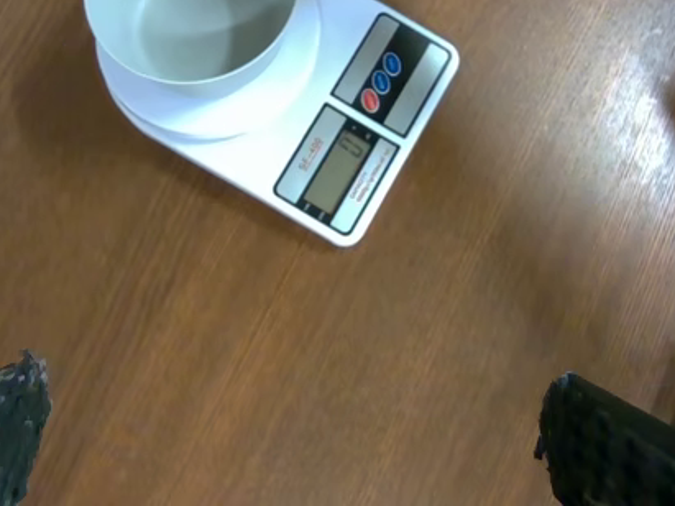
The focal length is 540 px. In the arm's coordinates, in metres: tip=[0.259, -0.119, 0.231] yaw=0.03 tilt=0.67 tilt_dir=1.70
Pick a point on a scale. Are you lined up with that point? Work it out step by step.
Scale: at (307, 137)
Spot straight below the gripper: (330, 346)
Error right in the picture ≈ -0.013 m
Error up in the picture ≈ 0.128 m
Picture right, in the arm's axes = (cos(yaw), sin(yaw)) = (cos(0.03), sin(0.03)) = (1.000, 0.030)
Picture up, in the arm's axes = (-sin(yaw), cos(yaw)) = (-0.030, 1.000)
Move = error right × picture right + error up × picture up = -0.013 × (1.000, 0.030) + 0.128 × (-0.030, 1.000) = (-0.017, 0.128) m
Goal = tip + move = (0.259, -0.119) + (-0.017, 0.128) = (0.242, 0.009) m
Length of the move = √((-0.017)² + 0.128²) = 0.129 m
Lined up (within 0.02 m)? 0.129 ≥ 0.02, so no
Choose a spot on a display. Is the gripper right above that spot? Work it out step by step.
Display: at (326, 193)
Spot straight below the gripper: (330, 346)
Error right in the picture ≈ -0.002 m
Error up in the picture ≈ 0.093 m
Picture right, in the arm's axes = (cos(yaw), sin(yaw)) = (cos(0.03), sin(0.03)) = (1.000, 0.030)
Picture up, in the arm's axes = (-sin(yaw), cos(yaw)) = (-0.030, 1.000)
Move = error right × picture right + error up × picture up = -0.002 × (1.000, 0.030) + 0.093 × (-0.030, 1.000) = (-0.005, 0.093) m
Goal = tip + move = (0.259, -0.119) + (-0.005, 0.093) = (0.254, -0.026) m
Length of the move = √((-0.005)² + 0.093²) = 0.093 m
Lined up (within 0.02 m)? 0.093 ≥ 0.02, so no
